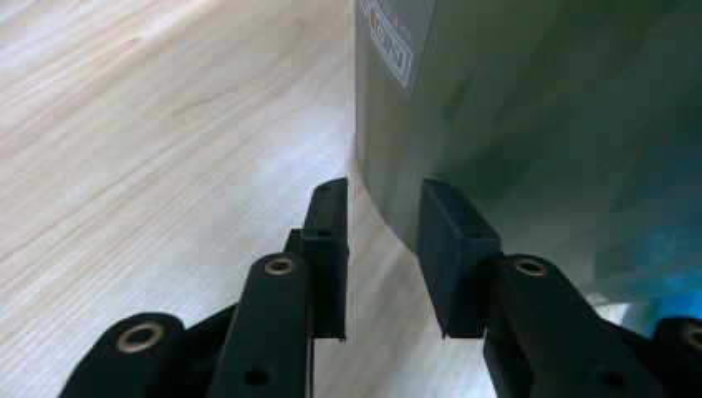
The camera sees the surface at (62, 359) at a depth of 13 cm.
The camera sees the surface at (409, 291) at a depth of 15 cm.
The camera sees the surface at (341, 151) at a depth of 18 cm.
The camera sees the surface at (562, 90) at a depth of 7 cm.
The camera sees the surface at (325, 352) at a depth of 13 cm.
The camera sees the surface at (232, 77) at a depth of 19 cm.
